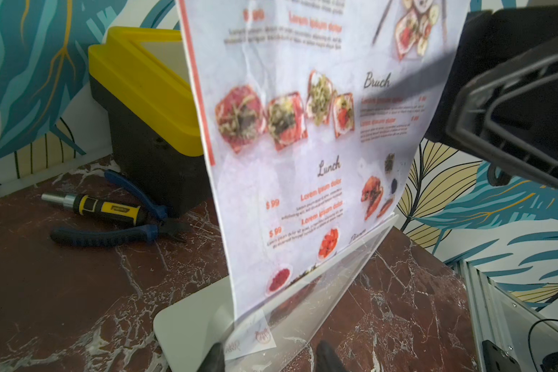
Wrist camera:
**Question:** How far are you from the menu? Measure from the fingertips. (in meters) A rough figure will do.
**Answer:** About 0.08 m.

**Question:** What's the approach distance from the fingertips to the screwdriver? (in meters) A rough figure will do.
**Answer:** About 0.21 m.

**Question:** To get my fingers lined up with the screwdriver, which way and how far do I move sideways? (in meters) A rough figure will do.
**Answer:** Left 0.22 m.

